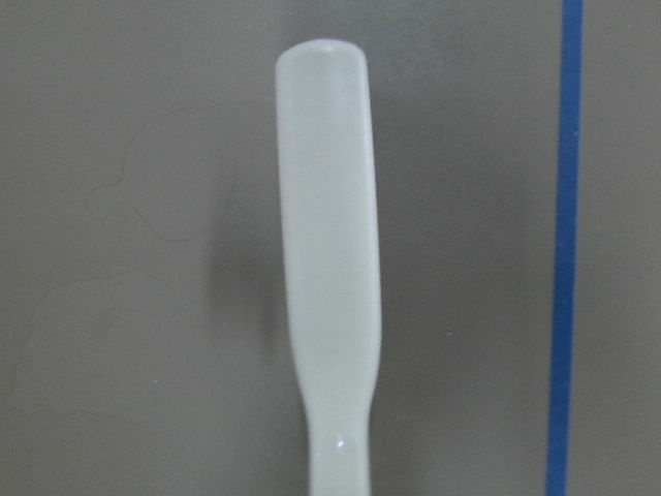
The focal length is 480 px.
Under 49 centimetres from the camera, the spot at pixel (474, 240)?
yes
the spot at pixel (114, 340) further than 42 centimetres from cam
no
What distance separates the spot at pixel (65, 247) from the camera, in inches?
10.1
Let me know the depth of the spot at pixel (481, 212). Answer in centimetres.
24.1
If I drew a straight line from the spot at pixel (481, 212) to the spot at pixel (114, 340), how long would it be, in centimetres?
20.3
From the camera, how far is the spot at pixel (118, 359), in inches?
9.9
